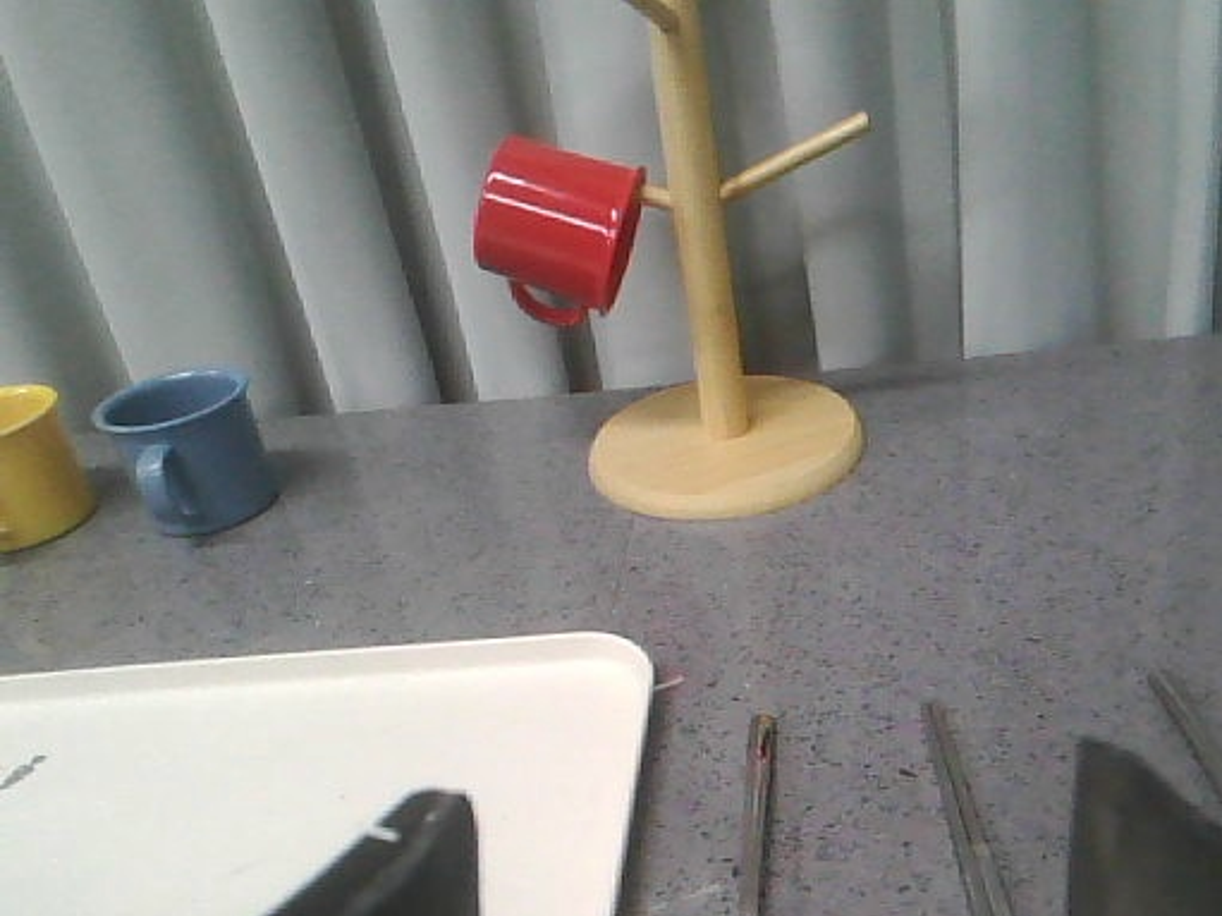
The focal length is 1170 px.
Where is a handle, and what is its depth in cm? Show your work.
Position in the image: (168, 493)
Edges: (146, 447), (179, 521)
Span in pixels = √((179 − 146)² + (521 − 447)²) = 81 px
Actual span ≈ 4.3 cm
Distance = focal length × actual span / span in pixels = 1170 × 4.3 / 81 = 62.1 cm
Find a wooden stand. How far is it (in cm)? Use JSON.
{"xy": [725, 446], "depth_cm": 62.2}
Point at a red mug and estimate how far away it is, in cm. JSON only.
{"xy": [555, 226], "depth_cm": 54.5}
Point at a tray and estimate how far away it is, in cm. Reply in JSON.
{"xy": [178, 792], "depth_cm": 44.3}
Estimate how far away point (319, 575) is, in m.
0.58
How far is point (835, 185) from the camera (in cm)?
67.0
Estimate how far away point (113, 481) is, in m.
0.69
